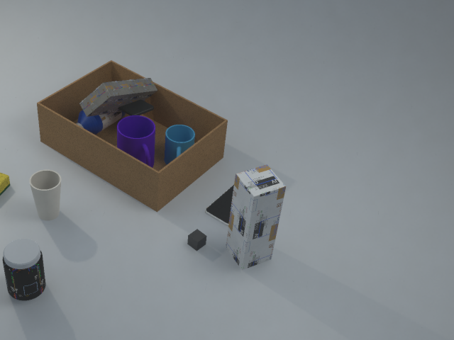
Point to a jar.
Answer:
[24, 269]

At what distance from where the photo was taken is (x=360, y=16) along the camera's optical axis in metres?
2.436

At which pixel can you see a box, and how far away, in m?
[255, 216], 1.433 m

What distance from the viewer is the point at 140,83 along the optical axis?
177.4 cm

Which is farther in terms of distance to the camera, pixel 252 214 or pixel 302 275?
pixel 302 275

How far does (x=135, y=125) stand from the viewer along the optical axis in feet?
5.700

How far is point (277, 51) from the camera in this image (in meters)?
2.218

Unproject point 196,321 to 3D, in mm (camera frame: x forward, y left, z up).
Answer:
(1423, 62, -303)

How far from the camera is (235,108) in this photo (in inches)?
77.72

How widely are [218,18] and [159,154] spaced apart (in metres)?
0.722

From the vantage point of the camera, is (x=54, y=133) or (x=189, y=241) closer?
(x=189, y=241)

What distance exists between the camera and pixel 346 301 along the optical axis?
1498 mm

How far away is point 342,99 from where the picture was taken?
6.740 feet

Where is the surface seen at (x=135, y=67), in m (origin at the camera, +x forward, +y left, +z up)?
(2.077, 0.265, 0.298)

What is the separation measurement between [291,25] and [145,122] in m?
0.827

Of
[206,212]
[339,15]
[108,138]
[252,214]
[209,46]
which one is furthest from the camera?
[339,15]

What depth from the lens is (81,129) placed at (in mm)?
1655

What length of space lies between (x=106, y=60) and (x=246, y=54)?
1.401ft

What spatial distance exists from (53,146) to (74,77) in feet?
1.042
